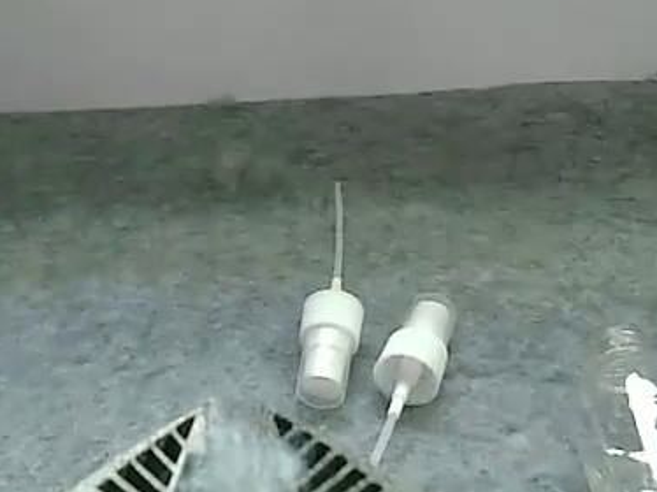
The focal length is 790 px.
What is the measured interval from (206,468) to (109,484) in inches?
0.61

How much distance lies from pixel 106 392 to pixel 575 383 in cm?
16.8

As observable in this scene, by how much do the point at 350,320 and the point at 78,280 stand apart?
12.6cm

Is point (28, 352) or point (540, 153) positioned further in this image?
point (540, 153)

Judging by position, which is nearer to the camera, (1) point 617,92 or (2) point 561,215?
(2) point 561,215

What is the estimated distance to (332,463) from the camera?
115 mm

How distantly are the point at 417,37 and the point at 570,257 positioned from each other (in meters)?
0.164

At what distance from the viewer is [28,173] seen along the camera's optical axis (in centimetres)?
40.1

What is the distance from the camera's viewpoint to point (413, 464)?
259 mm

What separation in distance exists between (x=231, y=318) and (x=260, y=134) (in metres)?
0.148

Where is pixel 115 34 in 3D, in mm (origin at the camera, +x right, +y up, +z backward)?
(-117, 115, -435)

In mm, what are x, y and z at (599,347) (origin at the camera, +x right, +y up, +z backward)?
(100, -38, -304)

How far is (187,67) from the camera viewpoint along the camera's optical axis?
44.9 centimetres

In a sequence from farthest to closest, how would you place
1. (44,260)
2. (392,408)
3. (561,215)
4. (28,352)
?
1. (561,215)
2. (44,260)
3. (28,352)
4. (392,408)

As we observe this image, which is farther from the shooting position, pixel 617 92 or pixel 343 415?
pixel 617 92

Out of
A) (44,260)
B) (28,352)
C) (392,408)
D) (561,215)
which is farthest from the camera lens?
(561,215)

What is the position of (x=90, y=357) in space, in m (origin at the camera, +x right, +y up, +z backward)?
(-0.091, -0.043, -0.296)

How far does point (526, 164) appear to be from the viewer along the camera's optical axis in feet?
1.329

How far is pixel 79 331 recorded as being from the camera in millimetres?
308

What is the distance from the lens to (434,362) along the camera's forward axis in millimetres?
271

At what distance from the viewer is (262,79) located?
0.456 m

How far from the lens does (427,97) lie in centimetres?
46.2

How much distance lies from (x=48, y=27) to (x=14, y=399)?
0.767ft
